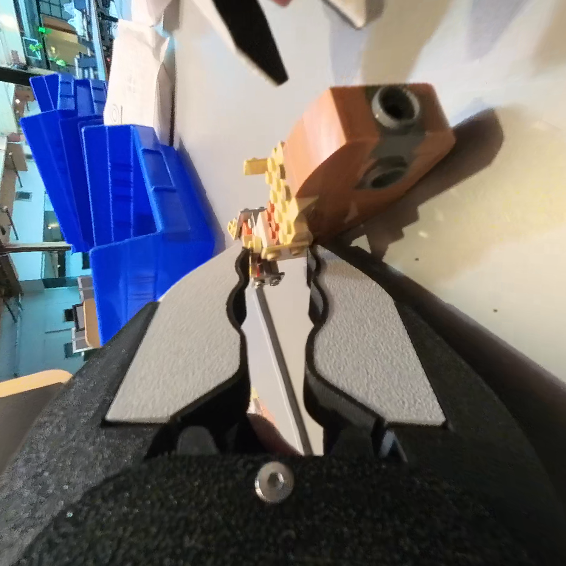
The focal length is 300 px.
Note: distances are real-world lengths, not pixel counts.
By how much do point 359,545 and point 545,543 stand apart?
0.029m

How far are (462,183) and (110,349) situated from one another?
4.31 inches

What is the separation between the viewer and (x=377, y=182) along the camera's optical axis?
0.090m

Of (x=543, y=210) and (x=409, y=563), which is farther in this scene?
(x=543, y=210)

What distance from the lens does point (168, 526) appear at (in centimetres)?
4.5

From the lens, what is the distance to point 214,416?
7.0 centimetres

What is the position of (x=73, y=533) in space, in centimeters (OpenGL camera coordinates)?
(-3.0, -3.6, -4.4)

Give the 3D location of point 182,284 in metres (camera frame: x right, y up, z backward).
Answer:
(-0.033, 0.000, -0.100)

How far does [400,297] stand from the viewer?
0.115 m

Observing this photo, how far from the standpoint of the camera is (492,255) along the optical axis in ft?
0.286

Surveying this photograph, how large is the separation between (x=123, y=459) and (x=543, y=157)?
114 millimetres

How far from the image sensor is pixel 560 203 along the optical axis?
2.89 inches

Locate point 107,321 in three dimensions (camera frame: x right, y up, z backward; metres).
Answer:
(-0.171, -0.037, -0.293)

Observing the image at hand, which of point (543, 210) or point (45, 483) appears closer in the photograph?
point (45, 483)

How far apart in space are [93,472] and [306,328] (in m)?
0.126

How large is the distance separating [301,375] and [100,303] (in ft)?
0.656

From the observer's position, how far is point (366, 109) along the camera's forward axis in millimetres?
72

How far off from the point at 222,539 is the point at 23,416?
592 millimetres

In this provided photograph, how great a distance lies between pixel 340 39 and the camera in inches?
5.02

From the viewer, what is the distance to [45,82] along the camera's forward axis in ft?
1.888
